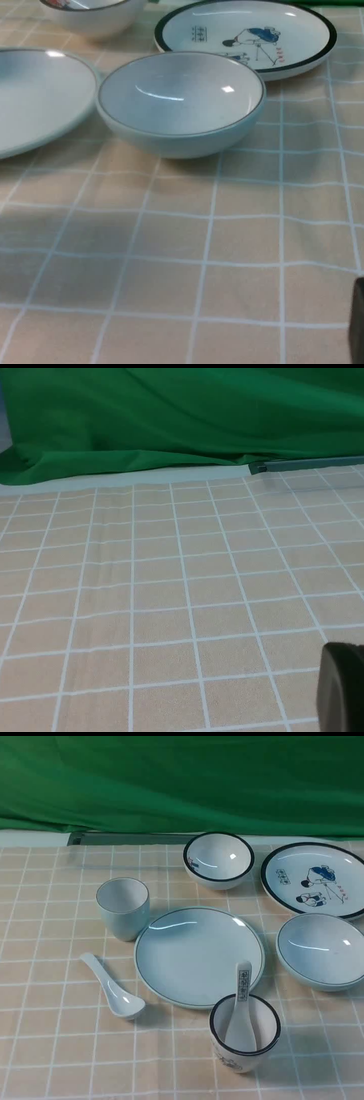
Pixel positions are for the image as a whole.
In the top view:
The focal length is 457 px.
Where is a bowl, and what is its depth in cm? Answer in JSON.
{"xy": [179, 101], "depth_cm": 40.0}
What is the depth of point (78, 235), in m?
0.299
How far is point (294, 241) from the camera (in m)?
0.298
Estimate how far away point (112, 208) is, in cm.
31.7
